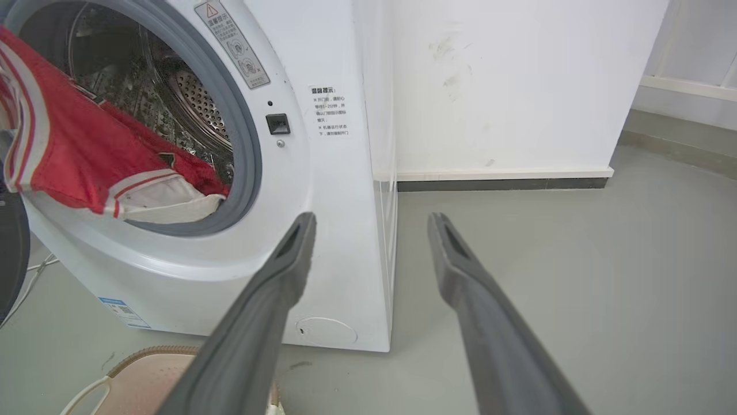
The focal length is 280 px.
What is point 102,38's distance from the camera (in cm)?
45.0

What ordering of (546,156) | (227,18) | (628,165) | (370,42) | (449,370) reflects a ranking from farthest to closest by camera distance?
(628,165), (546,156), (449,370), (370,42), (227,18)

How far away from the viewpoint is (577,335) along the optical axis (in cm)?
55.4

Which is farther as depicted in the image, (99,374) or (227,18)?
(99,374)

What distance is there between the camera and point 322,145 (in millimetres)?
296

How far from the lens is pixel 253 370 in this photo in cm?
6.0

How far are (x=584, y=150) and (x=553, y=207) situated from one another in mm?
195

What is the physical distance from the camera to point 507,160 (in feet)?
2.965

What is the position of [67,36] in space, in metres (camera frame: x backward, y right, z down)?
(-0.354, -0.398, -0.221)

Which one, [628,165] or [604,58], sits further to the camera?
[628,165]

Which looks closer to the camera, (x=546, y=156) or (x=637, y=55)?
(x=637, y=55)

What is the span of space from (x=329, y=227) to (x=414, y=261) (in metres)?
0.454

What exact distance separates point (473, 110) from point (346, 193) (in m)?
0.661

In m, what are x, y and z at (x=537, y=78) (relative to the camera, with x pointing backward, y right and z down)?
(-0.756, 0.464, -0.336)

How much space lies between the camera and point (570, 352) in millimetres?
530

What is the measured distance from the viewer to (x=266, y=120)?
310 mm

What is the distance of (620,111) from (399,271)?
0.765 m

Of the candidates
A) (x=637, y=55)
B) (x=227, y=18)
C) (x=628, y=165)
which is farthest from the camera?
(x=628, y=165)

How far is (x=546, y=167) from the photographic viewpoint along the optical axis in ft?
2.942

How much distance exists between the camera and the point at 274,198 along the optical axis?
37.4 centimetres

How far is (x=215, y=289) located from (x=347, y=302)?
231 mm

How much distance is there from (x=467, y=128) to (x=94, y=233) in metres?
0.914

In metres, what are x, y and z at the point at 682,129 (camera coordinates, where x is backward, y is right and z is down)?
(-1.057, 1.253, -0.290)
